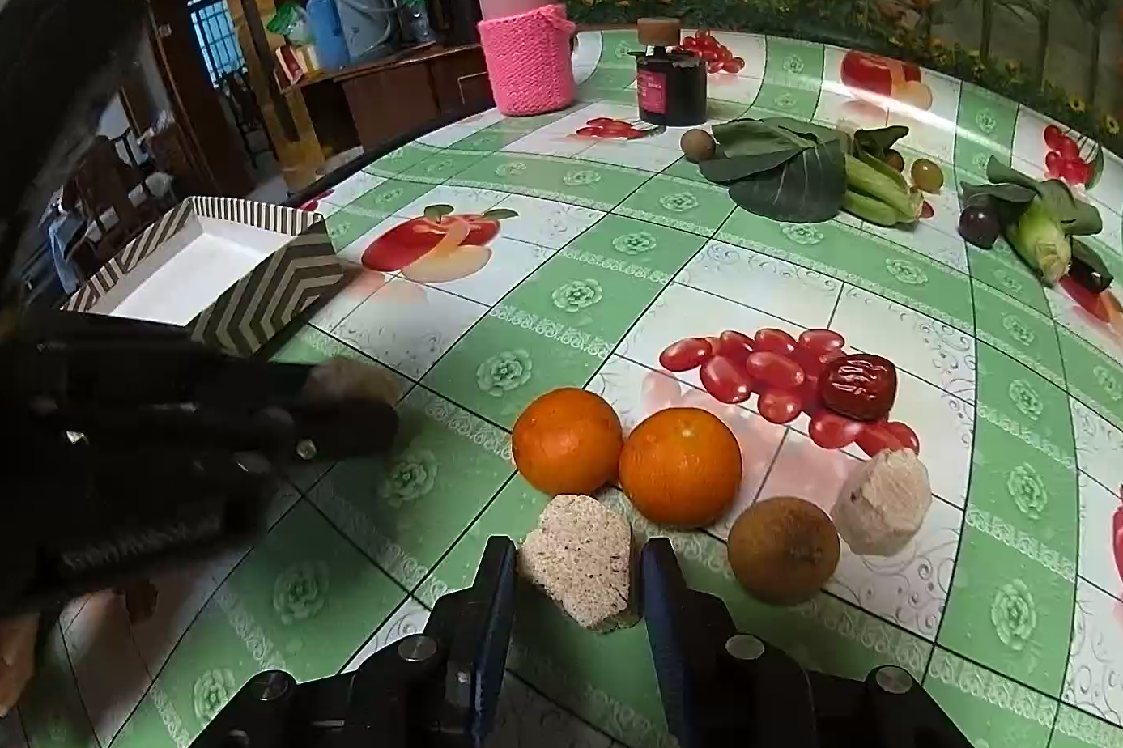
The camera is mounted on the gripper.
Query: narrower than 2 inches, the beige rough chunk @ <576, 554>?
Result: yes
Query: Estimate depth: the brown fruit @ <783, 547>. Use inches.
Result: about 4.1 inches
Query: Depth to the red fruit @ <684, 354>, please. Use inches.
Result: about 6.9 inches
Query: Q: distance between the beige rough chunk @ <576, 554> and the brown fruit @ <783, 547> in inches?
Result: about 1.9 inches
